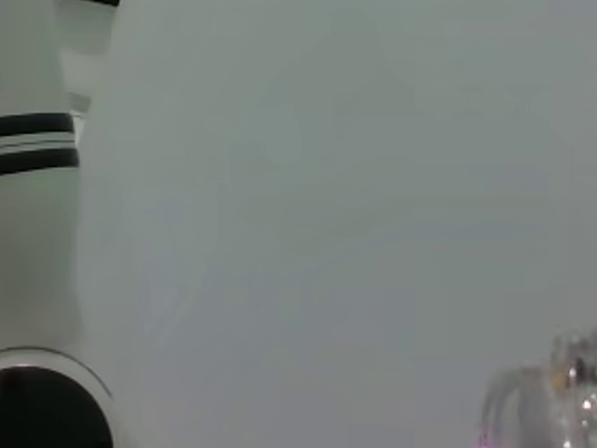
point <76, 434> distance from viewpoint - 406 mm.
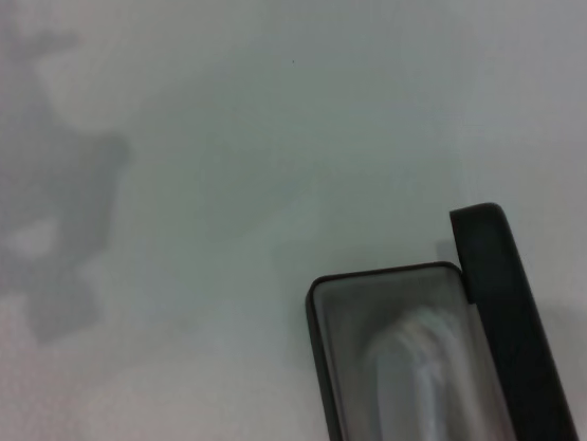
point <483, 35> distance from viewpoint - 355 mm.
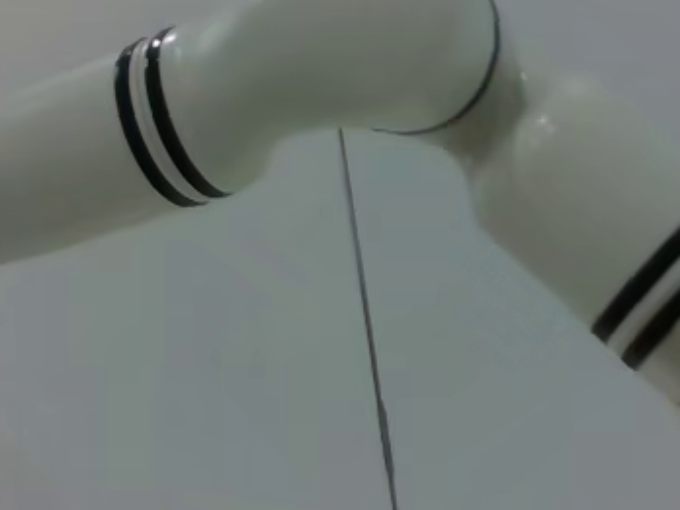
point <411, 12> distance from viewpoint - 372 mm.
